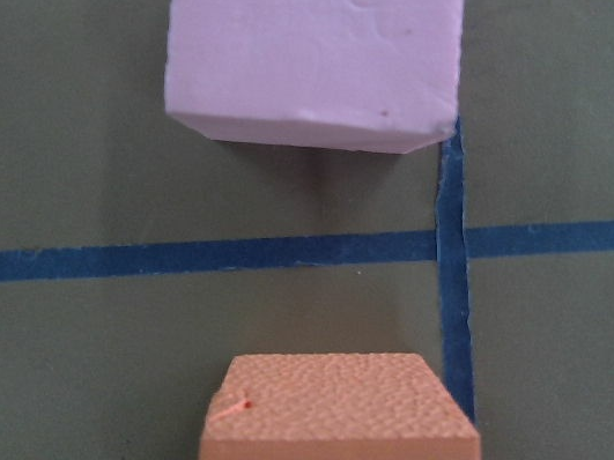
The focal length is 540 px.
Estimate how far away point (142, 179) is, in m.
0.168
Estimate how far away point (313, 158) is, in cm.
17.0
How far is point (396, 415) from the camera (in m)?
0.121
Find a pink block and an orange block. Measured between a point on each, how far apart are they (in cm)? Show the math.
Pink block: pixel (313, 22), depth: about 11.1 cm
Orange block: pixel (342, 406), depth: about 12.7 cm
Offset across the image: about 8.6 cm
Depth offset = 12.7 - 11.1 = 1.6 cm
Straight-line distance = sqrt(offset across the image^2 + depth offset^2) = sqrt(8.6^2 + 1.6^2) = 8.7 cm
